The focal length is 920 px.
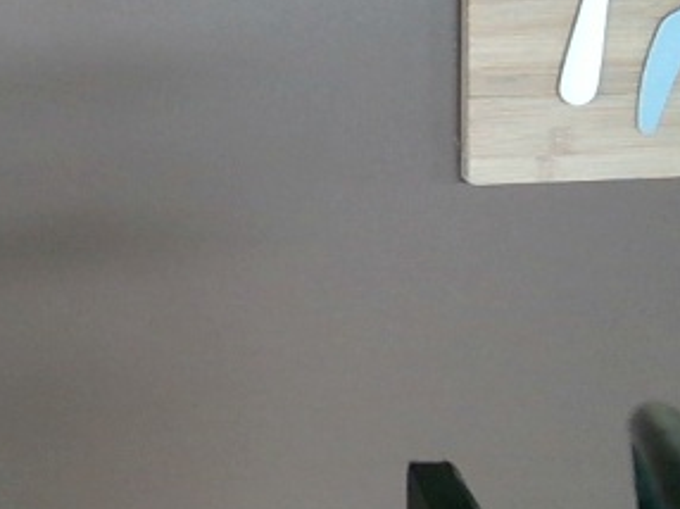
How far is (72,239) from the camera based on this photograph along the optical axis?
579 millimetres

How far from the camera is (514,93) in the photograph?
575 mm

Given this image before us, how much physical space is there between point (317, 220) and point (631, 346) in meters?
0.225

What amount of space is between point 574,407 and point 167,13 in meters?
0.374

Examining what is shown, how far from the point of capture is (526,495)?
67.2 centimetres

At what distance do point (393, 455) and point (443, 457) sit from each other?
0.111 ft

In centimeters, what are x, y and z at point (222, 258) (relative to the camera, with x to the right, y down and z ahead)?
(-7.7, 0.2, 59.6)

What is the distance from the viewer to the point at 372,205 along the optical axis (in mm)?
599

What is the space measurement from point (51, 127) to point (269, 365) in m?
0.212

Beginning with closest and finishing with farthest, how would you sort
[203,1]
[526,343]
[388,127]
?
[203,1]
[388,127]
[526,343]

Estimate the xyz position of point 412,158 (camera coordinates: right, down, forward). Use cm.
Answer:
(4.4, -6.2, 59.4)

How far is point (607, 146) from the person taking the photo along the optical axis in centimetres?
59.1

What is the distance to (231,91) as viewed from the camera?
0.566 m

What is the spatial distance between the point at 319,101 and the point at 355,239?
3.65 inches

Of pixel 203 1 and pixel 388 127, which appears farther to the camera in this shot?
pixel 388 127

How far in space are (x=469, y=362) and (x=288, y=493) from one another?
15.1 centimetres

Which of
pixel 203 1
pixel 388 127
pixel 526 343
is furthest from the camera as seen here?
pixel 526 343

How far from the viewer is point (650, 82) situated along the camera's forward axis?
1.906 feet

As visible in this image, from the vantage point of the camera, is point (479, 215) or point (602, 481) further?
point (602, 481)

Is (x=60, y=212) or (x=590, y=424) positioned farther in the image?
(x=590, y=424)

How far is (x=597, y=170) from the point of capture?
0.596 meters

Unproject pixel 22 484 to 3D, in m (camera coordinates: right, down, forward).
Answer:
(-0.217, 0.157, 0.623)

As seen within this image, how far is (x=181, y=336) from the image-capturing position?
60.8 centimetres
